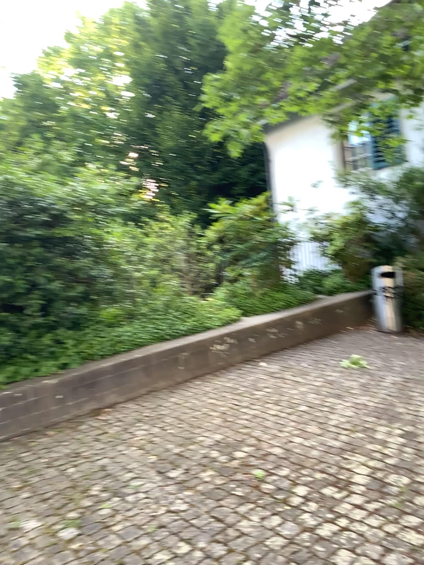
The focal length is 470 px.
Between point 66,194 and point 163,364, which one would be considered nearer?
point 66,194

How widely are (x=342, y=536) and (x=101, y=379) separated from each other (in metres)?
2.94

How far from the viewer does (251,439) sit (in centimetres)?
315

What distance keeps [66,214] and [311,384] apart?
2703 millimetres

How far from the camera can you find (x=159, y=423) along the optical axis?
358 centimetres

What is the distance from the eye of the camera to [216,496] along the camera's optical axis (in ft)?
8.06

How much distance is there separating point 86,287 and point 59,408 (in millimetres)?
1278

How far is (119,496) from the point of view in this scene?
2.54m

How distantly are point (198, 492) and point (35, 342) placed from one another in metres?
2.47

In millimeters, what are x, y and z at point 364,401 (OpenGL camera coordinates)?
(1191, -974, -3645)

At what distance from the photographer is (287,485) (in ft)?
8.22

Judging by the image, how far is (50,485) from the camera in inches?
108

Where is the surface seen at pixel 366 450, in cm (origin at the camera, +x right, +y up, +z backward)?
(94, -105, -282)

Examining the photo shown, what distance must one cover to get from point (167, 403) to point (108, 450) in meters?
0.93

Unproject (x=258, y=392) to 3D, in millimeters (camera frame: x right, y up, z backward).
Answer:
(416, -1024, -4125)

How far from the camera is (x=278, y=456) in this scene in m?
2.85

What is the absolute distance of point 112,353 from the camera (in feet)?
15.8

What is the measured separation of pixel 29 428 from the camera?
368 centimetres

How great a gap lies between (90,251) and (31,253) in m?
0.70
